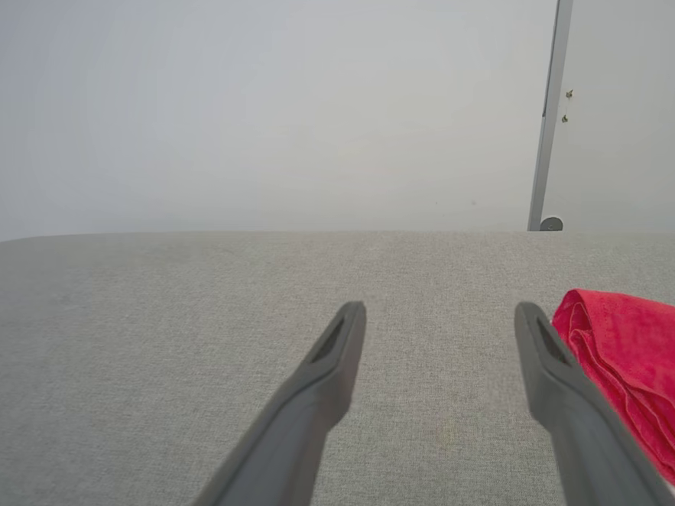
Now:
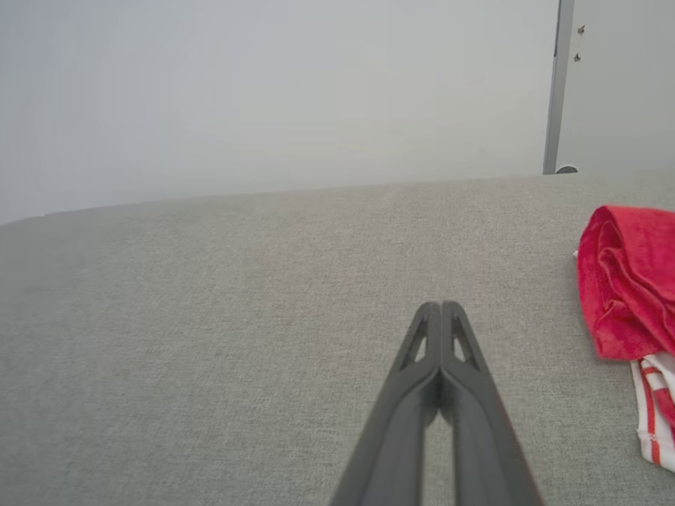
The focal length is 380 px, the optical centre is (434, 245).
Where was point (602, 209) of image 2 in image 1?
[573, 291]
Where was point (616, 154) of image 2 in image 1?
[599, 208]
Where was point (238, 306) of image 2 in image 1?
[219, 358]
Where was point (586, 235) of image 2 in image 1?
[559, 313]
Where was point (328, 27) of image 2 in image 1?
[329, 76]
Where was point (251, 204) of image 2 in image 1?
[240, 245]
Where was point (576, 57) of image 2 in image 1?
[564, 119]
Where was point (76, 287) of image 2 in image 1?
[59, 325]
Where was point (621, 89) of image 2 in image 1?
[606, 150]
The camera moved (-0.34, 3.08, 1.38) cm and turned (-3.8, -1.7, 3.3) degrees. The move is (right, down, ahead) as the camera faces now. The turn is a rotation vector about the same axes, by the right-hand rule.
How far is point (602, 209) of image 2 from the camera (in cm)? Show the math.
In image 1: (573, 291)
Lens distortion: small
Corrected for the turn = (573, 291) rotated by (3.8, 1.7, -3.3) degrees = (587, 258)
Disparity in y = 258 - 209 = 49 px
Pixels from centre = 258 - 245 = 13 px
Depth = (focal length * move down - pixels from centre * move ahead) / disparity = (380 * 3.08 - 13 * 1.38) / 49 = (1170.4 - 17.94) / 49 = 1152.46 / 49 = 23.5 cm
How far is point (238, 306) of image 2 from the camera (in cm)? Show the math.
In image 1: (219, 358)
Lens distortion: small
Corrected for the turn = (219, 358) rotated by (3.8, 1.7, -3.3) degrees = (243, 341)
Disparity in y = 341 - 306 = 35 px
Pixels from centre = 341 - 245 = 96 px
Depth = (focal length * move down - pixels from centre * move ahead) / disparity = (380 * 3.08 - 96 * 1.38) / 35 = (1170.4 - 132.48) / 35 = 1037.92 / 35 = 29.7 cm
